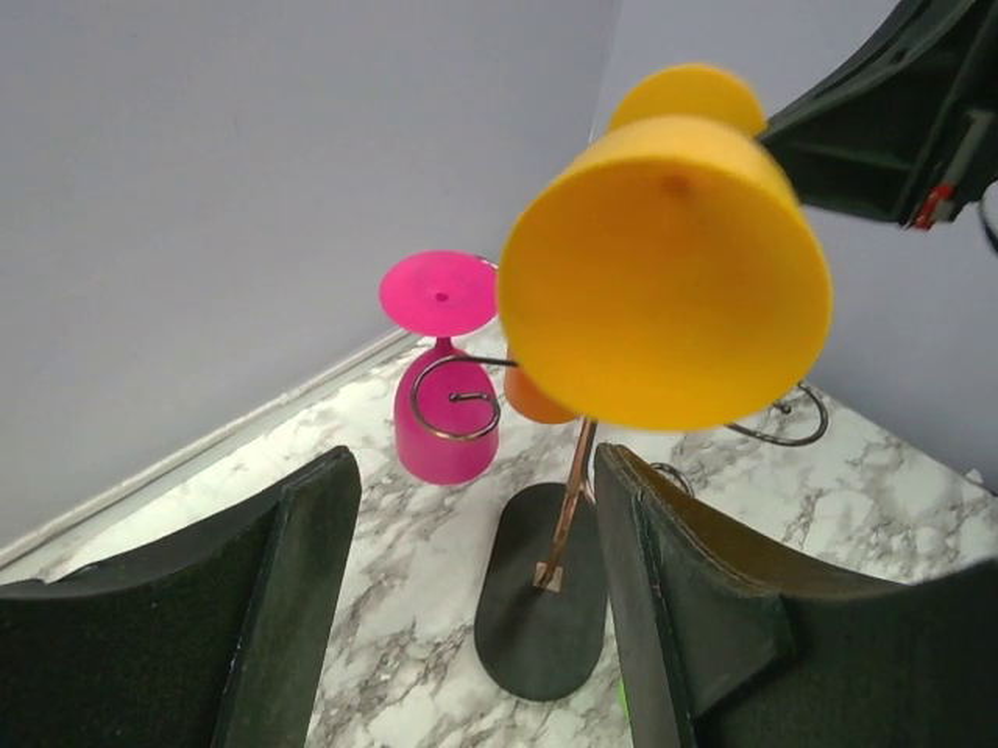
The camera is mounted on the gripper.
Q: What is the projected distance from the fingertips to the yellow bowl near (666, 284) along the approach direction? (in cm)
A: 4.7
Q: Please check if the fingers are aligned to the yellow bowl near (666, 284) within 2 cm. True or false?
A: false
